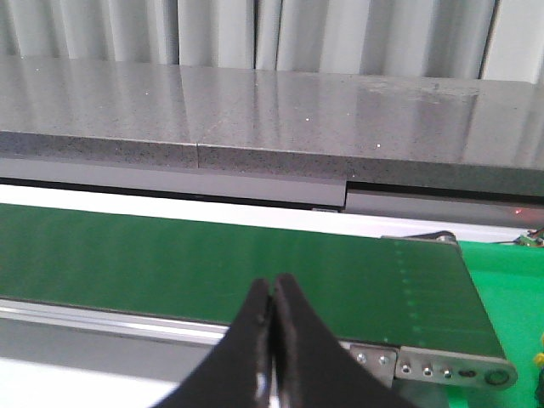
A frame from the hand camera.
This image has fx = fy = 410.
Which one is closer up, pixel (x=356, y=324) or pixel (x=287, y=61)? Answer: pixel (x=356, y=324)
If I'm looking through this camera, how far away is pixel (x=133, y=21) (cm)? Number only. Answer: 118.3
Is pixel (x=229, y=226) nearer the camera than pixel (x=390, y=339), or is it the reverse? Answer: pixel (x=390, y=339)
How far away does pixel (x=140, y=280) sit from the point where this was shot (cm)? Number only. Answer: 37.3
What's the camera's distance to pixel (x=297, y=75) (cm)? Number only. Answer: 111.4
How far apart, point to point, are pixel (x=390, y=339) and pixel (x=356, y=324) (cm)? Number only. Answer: 2.7
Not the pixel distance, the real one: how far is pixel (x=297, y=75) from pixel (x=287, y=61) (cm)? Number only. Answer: 5.8
